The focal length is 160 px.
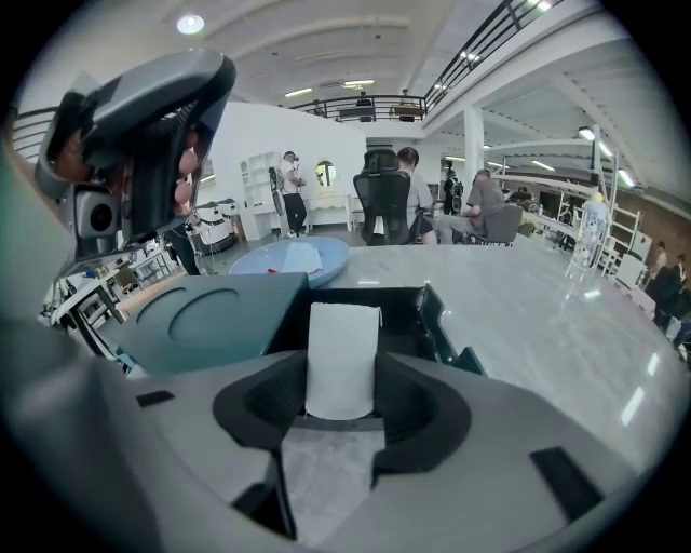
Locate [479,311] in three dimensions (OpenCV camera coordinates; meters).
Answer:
(0.202, 0.059, 0.200)

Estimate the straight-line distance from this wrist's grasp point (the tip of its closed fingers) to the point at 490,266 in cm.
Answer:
39.4

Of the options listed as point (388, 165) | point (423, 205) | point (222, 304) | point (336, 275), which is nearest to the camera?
point (222, 304)

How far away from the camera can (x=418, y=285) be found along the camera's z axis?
27.0 centimetres

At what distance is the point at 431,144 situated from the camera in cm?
411.9

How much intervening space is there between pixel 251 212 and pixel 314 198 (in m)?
1.454

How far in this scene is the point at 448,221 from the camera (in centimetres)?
177.1

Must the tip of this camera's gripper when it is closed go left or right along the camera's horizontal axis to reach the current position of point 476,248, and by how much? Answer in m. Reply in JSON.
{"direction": "right", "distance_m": 0.367}

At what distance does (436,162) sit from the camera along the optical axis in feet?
14.585

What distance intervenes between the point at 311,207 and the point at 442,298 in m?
3.516

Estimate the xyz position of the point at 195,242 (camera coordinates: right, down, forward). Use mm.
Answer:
(-3083, -622, 2620)

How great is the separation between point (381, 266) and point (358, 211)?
10.811 ft

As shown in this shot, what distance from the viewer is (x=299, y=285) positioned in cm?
17.5

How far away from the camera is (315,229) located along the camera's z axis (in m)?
3.716

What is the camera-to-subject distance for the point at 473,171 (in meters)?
2.008

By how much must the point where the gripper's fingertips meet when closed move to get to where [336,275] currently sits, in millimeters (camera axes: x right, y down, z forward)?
(-11, -47, 206)

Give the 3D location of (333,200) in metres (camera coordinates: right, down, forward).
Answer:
(-0.259, -1.487, 3.173)

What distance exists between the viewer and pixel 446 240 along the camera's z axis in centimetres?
187.5

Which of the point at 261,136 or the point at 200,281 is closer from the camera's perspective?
the point at 200,281

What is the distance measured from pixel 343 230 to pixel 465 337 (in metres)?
3.516

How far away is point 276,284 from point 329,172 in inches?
143.60

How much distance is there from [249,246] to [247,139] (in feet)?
8.041

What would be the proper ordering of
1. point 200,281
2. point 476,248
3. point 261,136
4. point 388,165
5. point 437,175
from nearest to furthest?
point 200,281 → point 476,248 → point 388,165 → point 261,136 → point 437,175

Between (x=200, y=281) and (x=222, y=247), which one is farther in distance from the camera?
(x=222, y=247)

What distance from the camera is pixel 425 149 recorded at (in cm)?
425.5
